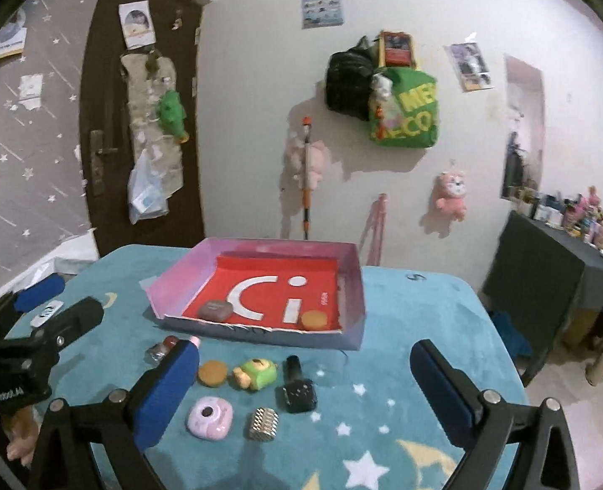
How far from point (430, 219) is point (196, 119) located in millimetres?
1452

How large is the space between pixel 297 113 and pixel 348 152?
33.6 cm

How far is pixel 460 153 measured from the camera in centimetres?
108.6

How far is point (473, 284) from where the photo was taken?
132.0 centimetres

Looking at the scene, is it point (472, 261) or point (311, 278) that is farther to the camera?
point (472, 261)

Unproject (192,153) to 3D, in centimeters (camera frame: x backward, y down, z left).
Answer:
(-134.6, -54.6, 63.6)

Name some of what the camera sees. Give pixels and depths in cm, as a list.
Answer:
- grey case [215,309]: 37.0 cm
- red floor [328,285]: 47.2 cm
- orange disc [314,319]: 35.8 cm
- pink round case [210,417]: 20.0 cm
- gold block [263,423]: 19.9 cm
- black bottle [298,386]: 24.8 cm

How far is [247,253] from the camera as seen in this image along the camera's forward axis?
52.8cm

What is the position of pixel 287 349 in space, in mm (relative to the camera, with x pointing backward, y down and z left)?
(-327, 140, 20)

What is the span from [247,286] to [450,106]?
128.3cm

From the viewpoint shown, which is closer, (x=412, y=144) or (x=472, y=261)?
(x=412, y=144)

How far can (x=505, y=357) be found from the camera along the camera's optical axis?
0.886 feet

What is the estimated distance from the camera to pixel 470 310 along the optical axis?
0.386 meters

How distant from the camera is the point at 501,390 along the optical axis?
0.218 metres

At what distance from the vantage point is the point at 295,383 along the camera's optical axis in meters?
0.252

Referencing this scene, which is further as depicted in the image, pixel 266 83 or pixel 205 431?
pixel 266 83

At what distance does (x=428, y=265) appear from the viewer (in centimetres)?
135.1

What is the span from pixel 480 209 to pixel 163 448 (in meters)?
1.556
